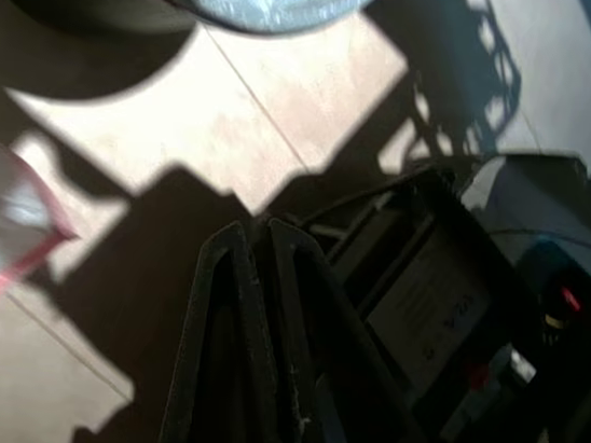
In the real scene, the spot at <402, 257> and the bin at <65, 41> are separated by 369 millimetres, point to point.
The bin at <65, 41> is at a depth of 640 millimetres.
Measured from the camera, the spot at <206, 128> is 725 millimetres away.
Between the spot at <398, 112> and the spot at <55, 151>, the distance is 419 millimetres.
